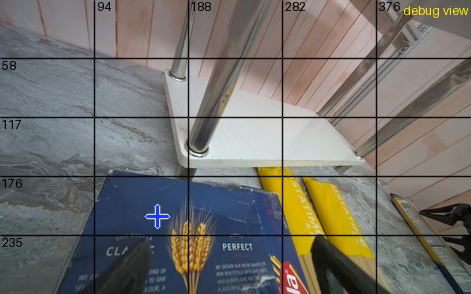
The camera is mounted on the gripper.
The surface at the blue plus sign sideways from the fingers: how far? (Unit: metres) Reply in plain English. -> Something like 0.057 meters to the left.
